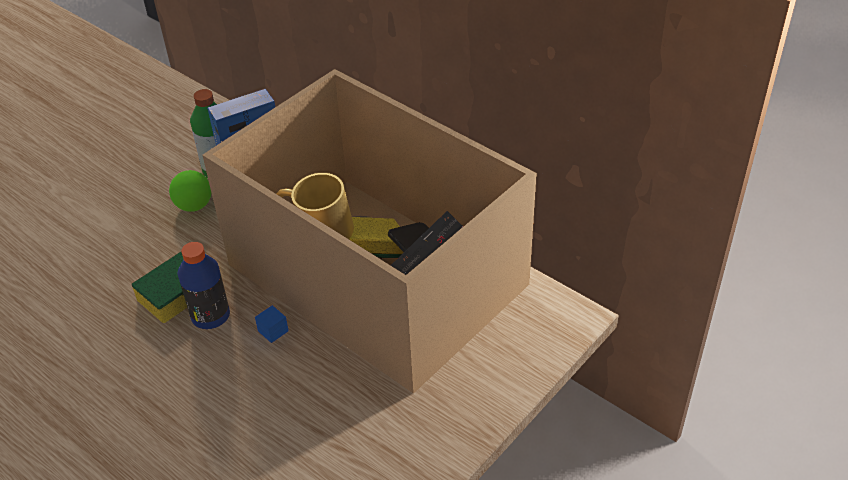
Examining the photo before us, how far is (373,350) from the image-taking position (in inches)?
53.95

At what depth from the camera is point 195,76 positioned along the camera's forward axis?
2.63 metres

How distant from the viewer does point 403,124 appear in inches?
57.77

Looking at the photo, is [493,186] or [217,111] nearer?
[493,186]

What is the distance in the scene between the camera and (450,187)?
1.48 meters

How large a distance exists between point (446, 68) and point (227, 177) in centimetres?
69.7

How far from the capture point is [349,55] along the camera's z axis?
83.96 inches

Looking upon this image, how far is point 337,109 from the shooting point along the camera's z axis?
1559 mm

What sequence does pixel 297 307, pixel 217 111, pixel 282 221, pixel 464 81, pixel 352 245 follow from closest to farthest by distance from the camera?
pixel 352 245, pixel 282 221, pixel 297 307, pixel 217 111, pixel 464 81

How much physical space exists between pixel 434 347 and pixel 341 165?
1.377 ft

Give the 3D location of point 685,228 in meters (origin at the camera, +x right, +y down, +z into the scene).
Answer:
(0.460, -0.020, 1.767)

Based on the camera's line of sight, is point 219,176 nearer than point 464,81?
Yes

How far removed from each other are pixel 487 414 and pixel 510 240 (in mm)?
237

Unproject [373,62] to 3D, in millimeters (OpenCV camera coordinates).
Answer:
(-105, -370, 2091)

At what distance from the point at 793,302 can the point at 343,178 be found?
1297mm

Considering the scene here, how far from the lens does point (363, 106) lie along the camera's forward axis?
1.51m

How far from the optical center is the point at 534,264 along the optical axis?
212.0cm
